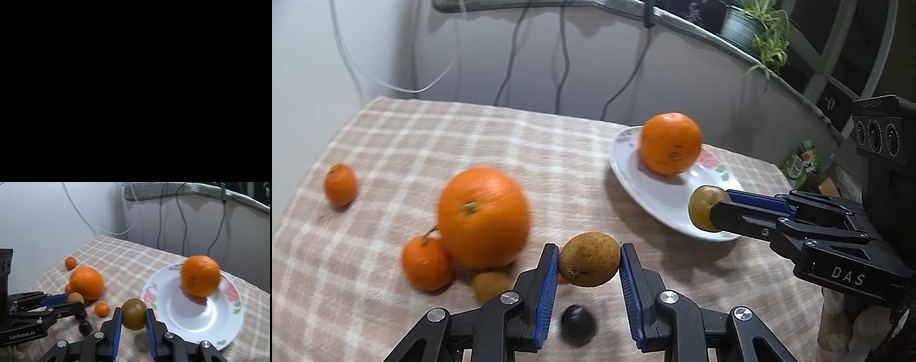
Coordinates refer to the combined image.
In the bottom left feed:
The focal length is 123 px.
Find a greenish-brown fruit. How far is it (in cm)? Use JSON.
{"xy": [134, 314], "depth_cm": 11.6}
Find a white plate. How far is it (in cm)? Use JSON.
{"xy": [229, 330], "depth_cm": 12.9}
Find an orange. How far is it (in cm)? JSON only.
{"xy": [200, 278], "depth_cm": 16.5}
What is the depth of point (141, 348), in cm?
16.4
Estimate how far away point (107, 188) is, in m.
0.425
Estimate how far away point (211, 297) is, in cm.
19.5
